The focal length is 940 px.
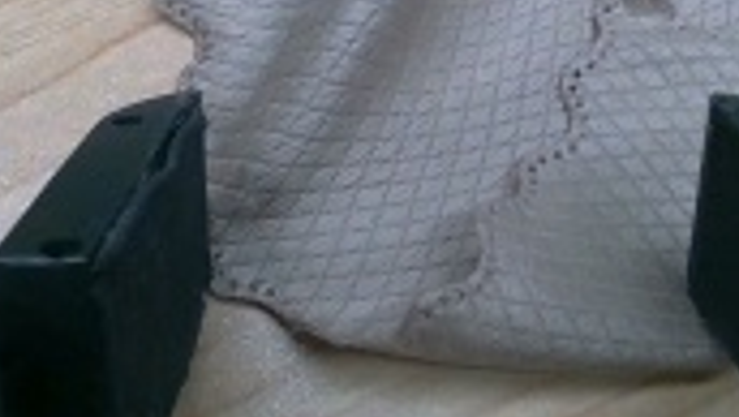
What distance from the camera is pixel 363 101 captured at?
0.387ft

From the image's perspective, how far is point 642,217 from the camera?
9.9cm

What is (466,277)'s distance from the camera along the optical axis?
106mm

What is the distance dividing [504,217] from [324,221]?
2.1cm

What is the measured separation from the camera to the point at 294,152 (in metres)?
0.105

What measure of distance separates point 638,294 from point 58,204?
60mm

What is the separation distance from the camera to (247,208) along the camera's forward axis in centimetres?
10.2

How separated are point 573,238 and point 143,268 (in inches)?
1.82

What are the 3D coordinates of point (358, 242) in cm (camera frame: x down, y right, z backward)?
(0.4, -0.1, -11.1)

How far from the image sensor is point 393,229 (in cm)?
11.1

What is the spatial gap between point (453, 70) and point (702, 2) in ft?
0.121

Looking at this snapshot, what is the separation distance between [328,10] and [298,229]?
0.033m

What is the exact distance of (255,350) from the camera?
0.348ft

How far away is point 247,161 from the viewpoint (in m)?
0.102

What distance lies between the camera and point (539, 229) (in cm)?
10.8

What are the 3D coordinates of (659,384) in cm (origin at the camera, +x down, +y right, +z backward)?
(1.9, 3.2, -10.5)

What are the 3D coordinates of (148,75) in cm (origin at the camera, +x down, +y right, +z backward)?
(-1.8, -2.9, -12.1)

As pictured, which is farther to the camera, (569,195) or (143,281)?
(569,195)

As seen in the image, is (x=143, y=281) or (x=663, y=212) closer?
(x=143, y=281)
